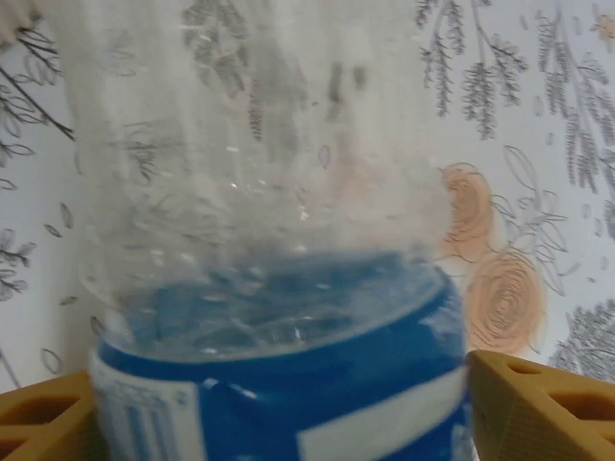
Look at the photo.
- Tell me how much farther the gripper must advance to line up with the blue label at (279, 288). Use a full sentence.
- The fingertips would draw even with the blue label at (279, 288) after a forward move of 0.4 in.
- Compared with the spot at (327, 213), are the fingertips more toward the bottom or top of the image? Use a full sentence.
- The fingertips are nearer the bottom of the image than the spot at (327, 213).
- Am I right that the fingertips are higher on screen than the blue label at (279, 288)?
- No.
